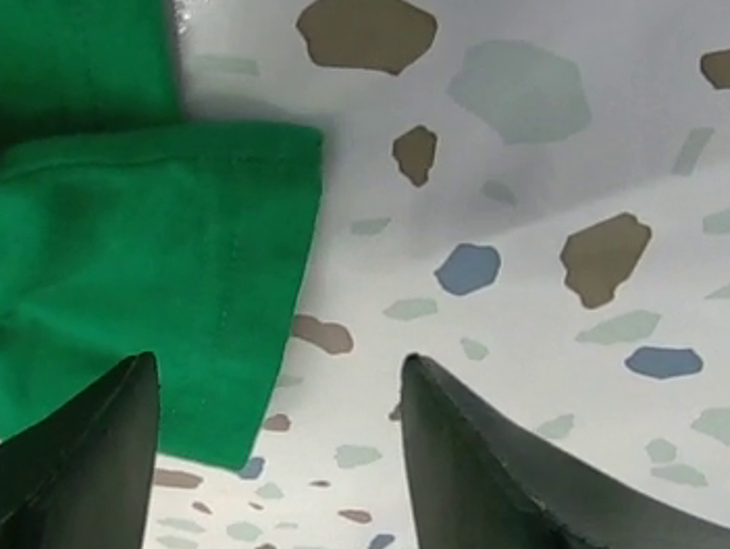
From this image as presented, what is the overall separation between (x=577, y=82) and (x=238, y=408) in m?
0.106

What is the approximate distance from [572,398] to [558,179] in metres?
0.069

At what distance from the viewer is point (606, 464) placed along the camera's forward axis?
0.220 m

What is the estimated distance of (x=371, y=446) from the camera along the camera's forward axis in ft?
0.738

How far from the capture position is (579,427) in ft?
0.679

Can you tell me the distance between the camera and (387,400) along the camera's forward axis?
0.678ft

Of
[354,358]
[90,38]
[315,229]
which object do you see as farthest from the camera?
[354,358]

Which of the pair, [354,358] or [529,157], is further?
[354,358]

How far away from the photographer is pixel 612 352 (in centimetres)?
18.4

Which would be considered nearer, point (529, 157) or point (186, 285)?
point (529, 157)

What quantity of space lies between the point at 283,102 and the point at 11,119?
0.156 ft

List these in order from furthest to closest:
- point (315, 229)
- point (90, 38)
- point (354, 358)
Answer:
point (354, 358), point (315, 229), point (90, 38)

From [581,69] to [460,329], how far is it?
69 millimetres

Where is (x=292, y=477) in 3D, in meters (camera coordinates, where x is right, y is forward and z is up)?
(-0.022, 0.243, -0.060)

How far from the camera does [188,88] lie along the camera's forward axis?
0.139 m

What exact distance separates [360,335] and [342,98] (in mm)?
66

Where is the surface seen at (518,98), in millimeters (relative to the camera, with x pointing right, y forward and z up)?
(25, 136, 29)

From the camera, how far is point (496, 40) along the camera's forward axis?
128mm

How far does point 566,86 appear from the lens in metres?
0.133

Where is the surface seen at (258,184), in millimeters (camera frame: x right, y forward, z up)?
(-19, 146, 16)

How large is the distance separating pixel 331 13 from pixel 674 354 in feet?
0.352

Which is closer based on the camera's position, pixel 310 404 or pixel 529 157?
pixel 529 157

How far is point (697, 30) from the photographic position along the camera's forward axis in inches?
4.89
